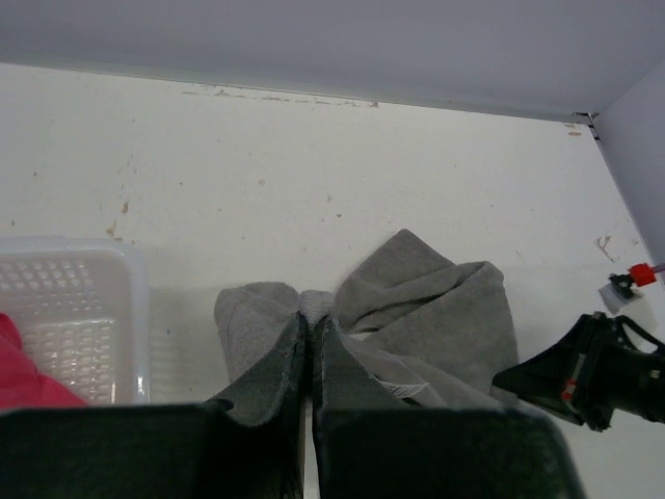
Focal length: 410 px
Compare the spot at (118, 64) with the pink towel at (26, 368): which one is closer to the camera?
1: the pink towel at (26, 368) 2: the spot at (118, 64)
1
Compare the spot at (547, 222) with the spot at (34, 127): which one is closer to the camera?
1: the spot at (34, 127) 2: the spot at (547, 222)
1
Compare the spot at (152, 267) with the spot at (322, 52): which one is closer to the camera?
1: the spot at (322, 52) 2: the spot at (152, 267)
2
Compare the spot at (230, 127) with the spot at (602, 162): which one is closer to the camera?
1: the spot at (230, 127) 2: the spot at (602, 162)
1
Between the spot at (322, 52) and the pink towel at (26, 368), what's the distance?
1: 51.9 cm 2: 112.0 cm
1
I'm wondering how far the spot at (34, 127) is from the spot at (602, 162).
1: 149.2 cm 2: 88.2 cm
2
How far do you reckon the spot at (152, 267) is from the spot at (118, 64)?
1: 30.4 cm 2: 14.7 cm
1
